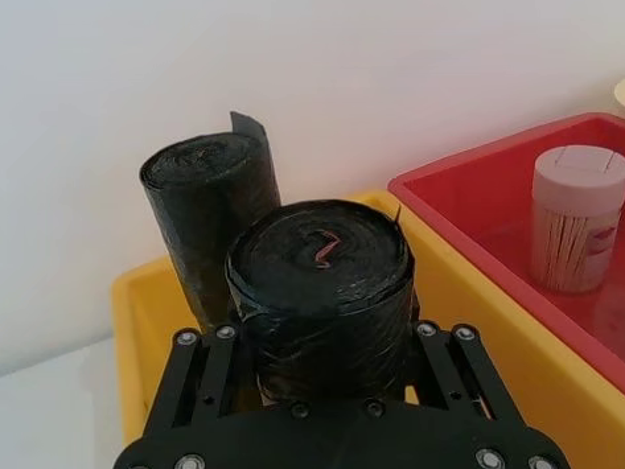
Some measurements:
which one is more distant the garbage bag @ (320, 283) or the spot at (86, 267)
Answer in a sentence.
The spot at (86, 267) sits farther back.

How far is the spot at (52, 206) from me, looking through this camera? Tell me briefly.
About 12.9 inches from the camera.

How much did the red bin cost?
I can't tell the red bin's price from the photo.

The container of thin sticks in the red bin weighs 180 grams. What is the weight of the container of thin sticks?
180 grams.

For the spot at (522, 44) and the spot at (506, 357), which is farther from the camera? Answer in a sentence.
The spot at (522, 44) is the farther one.

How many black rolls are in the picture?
There are two black rolls.

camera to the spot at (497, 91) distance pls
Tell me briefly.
16.0 inches from the camera.

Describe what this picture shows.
A black gripper is around a roll of black plastic bags, with another black roll behind it in a yellow bin, next to a red bin holding a container of toothpicks.

